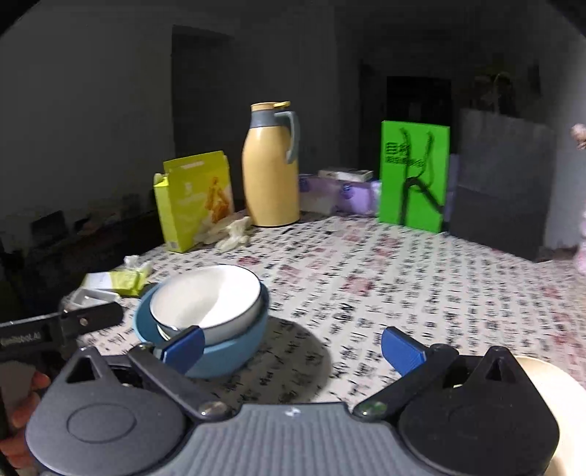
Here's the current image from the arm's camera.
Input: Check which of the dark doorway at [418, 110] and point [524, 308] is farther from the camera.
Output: The dark doorway at [418, 110].
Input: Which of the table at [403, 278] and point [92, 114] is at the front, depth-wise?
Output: That's the table at [403, 278].
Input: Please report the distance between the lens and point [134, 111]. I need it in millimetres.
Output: Looks like 2021 mm.
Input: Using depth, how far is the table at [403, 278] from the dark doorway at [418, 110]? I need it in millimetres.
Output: I get 4457 mm.
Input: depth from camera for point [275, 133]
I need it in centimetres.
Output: It's about 59.8 cm away.
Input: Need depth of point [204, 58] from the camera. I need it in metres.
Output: Its depth is about 2.427 m.
